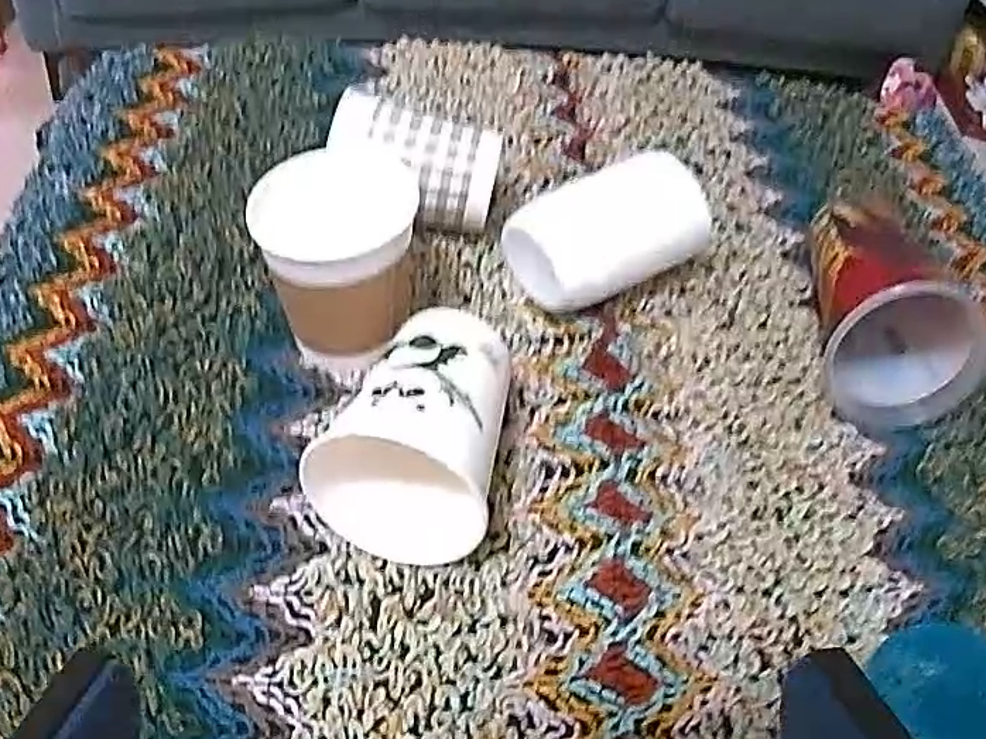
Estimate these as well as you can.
In this photo, which way should my eyes move to go from the plain white cup located at [609, 228] to the brown paper cup located at [338, 263], right or left?
=> Left
Pushing the plain white cup located at [609, 228] over toward the brown paper cup located at [338, 263]: right or left, camera view?
=> Left
